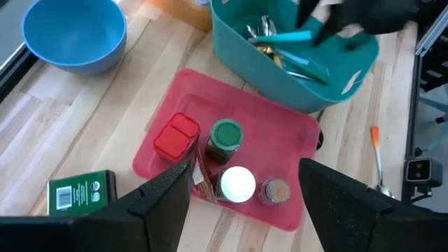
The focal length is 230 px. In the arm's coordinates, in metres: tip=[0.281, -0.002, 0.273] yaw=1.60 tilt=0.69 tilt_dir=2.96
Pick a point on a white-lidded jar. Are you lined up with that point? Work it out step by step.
White-lidded jar: pixel (238, 183)
Going straight down, the gripper lands at: (211, 189)
Gap right in the image ≈ 0.033 m
Gap up in the image ≈ 0.007 m
Image right, in the arm's axes = (cos(yaw), sin(yaw)) = (cos(1.60), sin(1.60)) = (-0.029, 1.000)
Image up, in the arm's axes = (-sin(yaw), cos(yaw)) = (-1.000, -0.029)
Move = gap right × image right + gap up × image up = 0.033 × (-0.029, 1.000) + 0.007 × (-1.000, -0.029) = (-0.008, 0.033) m
Goal = tip + move = (0.281, -0.002) + (-0.008, 0.033) = (0.273, 0.031) m
Length of the move = √((-0.008)² + 0.033²) = 0.034 m
Lined up (within 0.02 m)? 0.034 ≥ 0.02, so no
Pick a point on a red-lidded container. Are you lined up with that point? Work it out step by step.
Red-lidded container: pixel (175, 135)
Going straight down, the gripper lands at: (211, 189)
Gap right in the image ≈ -0.048 m
Gap up in the image ≈ 0.074 m
Image right, in the arm's axes = (cos(yaw), sin(yaw)) = (cos(1.60), sin(1.60)) = (-0.029, 1.000)
Image up, in the arm's axes = (-sin(yaw), cos(yaw)) = (-1.000, -0.029)
Move = gap right × image right + gap up × image up = -0.048 × (-0.029, 1.000) + 0.074 × (-1.000, -0.029) = (-0.073, -0.050) m
Goal = tip + move = (0.281, -0.002) + (-0.073, -0.050) = (0.208, -0.052) m
Length of the move = √((-0.073)² + (-0.050)²) = 0.088 m
Lined up (within 0.02 m)? 0.088 ≥ 0.02, so no
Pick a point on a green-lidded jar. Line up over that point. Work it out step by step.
Green-lidded jar: pixel (227, 137)
Going straight down, the gripper lands at: (211, 189)
Gap right in the image ≈ 0.020 m
Gap up in the image ≈ 0.067 m
Image right, in the arm's axes = (cos(yaw), sin(yaw)) = (cos(1.60), sin(1.60)) = (-0.029, 1.000)
Image up, in the arm's axes = (-sin(yaw), cos(yaw)) = (-1.000, -0.029)
Move = gap right × image right + gap up × image up = 0.020 × (-0.029, 1.000) + 0.067 × (-1.000, -0.029) = (-0.068, 0.018) m
Goal = tip + move = (0.281, -0.002) + (-0.068, 0.018) = (0.213, 0.016) m
Length of the move = √((-0.068)² + 0.018²) = 0.070 m
Lined up before the move (within 0.02 m)? 0.070 ≥ 0.02, so no
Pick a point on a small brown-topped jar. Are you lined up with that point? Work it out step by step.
Small brown-topped jar: pixel (275, 191)
Going straight down, the gripper lands at: (211, 189)
Gap right in the image ≈ 0.101 m
Gap up in the image ≈ 0.000 m
Image right, in the arm's axes = (cos(yaw), sin(yaw)) = (cos(1.60), sin(1.60)) = (-0.029, 1.000)
Image up, in the arm's axes = (-sin(yaw), cos(yaw)) = (-1.000, -0.029)
Move = gap right × image right + gap up × image up = 0.101 × (-0.029, 1.000) + 0.000 × (-1.000, -0.029) = (-0.003, 0.101) m
Goal = tip + move = (0.281, -0.002) + (-0.003, 0.101) = (0.278, 0.099) m
Length of the move = √((-0.003)² + 0.101²) = 0.101 m
Lined up (within 0.02 m)? 0.101 ≥ 0.02, so no
